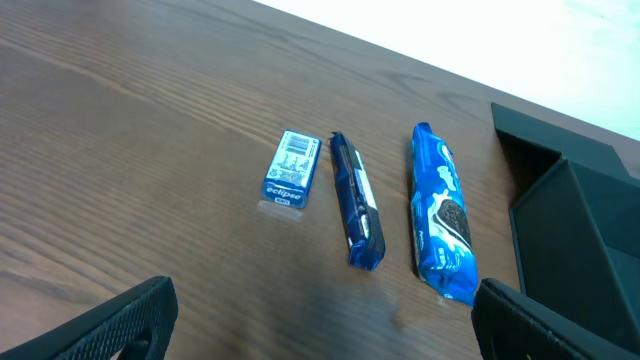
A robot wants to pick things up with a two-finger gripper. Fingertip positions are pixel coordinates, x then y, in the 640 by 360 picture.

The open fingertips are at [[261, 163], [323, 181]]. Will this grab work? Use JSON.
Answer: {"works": true}

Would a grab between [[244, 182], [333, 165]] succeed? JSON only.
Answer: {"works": false, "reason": "blocked"}

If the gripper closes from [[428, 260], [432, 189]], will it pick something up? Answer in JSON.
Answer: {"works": false, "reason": "too_narrow"}

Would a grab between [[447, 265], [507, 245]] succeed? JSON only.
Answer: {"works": false, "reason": "finger_hits_object"}

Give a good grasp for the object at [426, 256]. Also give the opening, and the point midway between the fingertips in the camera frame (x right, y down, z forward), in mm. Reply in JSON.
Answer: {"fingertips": [[385, 210], [474, 232]], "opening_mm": 86, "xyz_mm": [98, 37, 294]}

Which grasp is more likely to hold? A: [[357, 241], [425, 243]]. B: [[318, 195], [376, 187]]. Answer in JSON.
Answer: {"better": "B", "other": "finger_hits_object"}

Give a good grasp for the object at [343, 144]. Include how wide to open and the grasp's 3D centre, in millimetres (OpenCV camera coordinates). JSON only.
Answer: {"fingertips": [[326, 207], [375, 196]], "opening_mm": 52, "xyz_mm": [26, 19, 295]}

